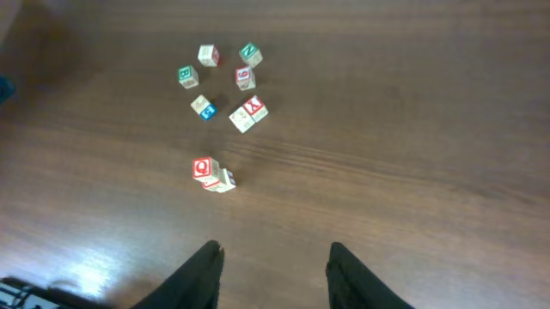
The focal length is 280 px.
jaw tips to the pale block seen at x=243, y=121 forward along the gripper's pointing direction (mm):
400
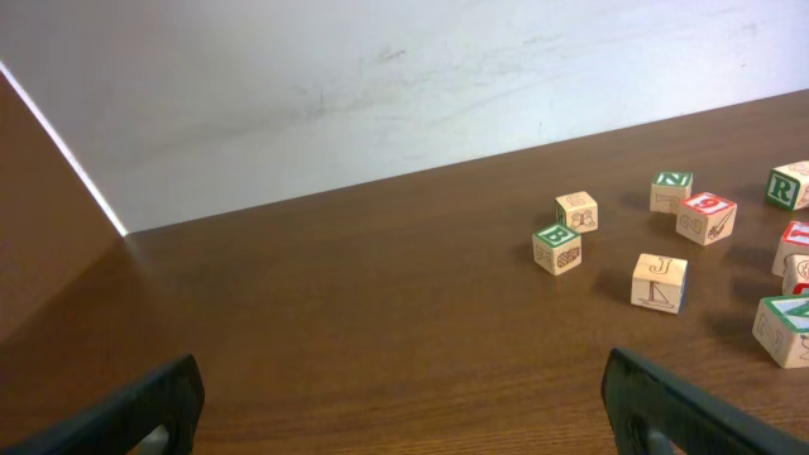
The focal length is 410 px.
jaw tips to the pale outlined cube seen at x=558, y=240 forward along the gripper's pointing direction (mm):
245
